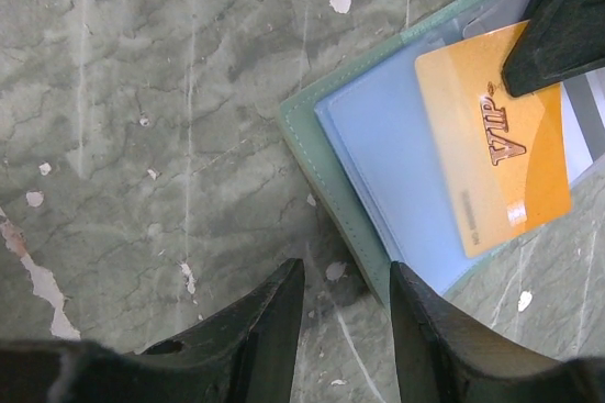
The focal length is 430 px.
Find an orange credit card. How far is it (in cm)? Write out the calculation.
Position in the image: (499, 141)
Opposite edges: (476, 37), (528, 230)
Size in the image = √((528 - 476)² + (230 - 37)²) = 200 px
Physical size ≈ 8.4 cm
Depth = focal length · physical size / size in the image = 430 · 8.4 / 200 = 18.1 cm
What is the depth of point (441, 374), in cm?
7.6
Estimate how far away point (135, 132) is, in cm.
12.6
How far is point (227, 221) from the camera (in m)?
0.142
